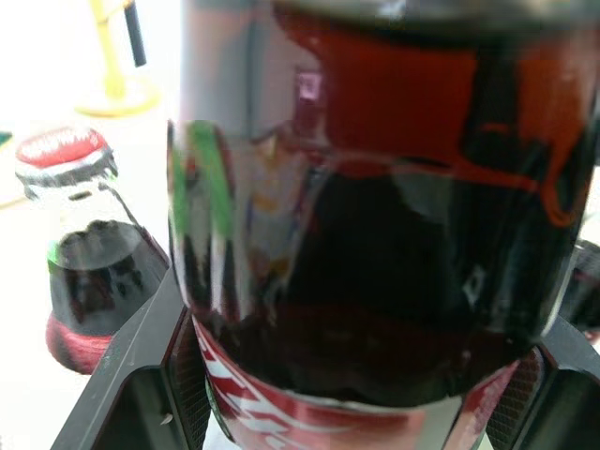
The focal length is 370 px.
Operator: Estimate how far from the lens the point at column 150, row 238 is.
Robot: 6.1 inches.
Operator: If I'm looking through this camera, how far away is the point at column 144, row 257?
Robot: 5.9 inches.
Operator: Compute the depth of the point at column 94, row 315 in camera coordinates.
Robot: 5.8 inches.
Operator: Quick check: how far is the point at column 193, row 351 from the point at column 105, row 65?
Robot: 21.9 inches.
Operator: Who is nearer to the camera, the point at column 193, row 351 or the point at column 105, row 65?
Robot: The point at column 193, row 351.
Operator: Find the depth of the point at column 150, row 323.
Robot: 2.6 inches.
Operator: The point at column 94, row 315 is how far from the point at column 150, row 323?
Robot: 3.9 inches.
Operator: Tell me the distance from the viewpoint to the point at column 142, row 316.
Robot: 2.6 inches.
